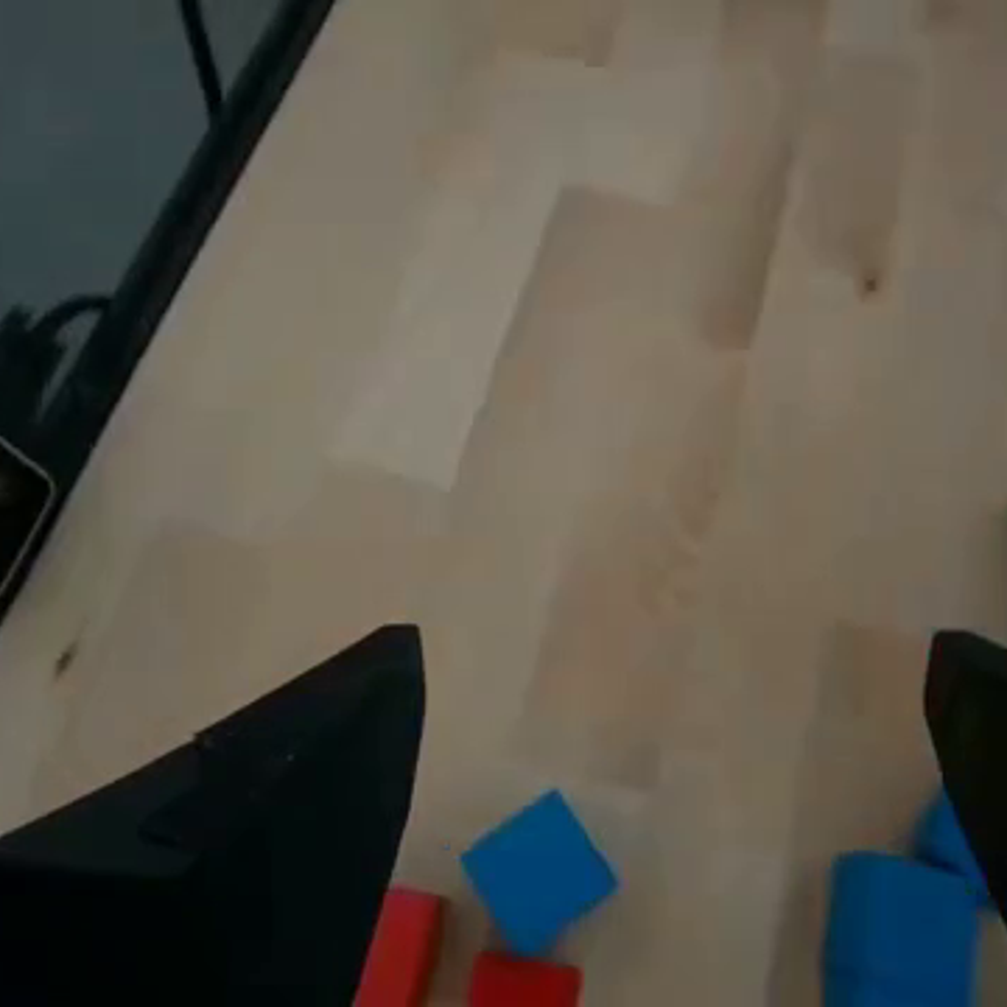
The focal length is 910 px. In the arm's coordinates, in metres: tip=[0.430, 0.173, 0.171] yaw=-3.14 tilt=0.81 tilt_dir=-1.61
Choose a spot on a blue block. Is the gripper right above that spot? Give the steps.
Blue block: pixel (538, 868)
Where the gripper would land: (601, 828)
Error right in the picture ≈ -0.017 m
Error up in the picture ≈ -0.014 m
Picture right, in the arm's axes = (cos(yaw), sin(yaw)) = (cos(-3.14), sin(-3.14)) = (-1.000, -0.002)
Picture up, in the arm's axes = (-sin(yaw), cos(yaw)) = (0.002, -1.000)
Move = error right × picture right + error up × picture up = -0.017 × (-1.000, -0.002) + (-0.014) × (0.002, -1.000) = (0.017, 0.014) m
Goal = tip + move = (0.430, 0.173) + (0.017, 0.014) = (0.447, 0.187) m
Length of the move = √(0.017² + 0.014²) = 0.022 m
Lined up (within 0.02 m)? 0.022 ≥ 0.02, so no
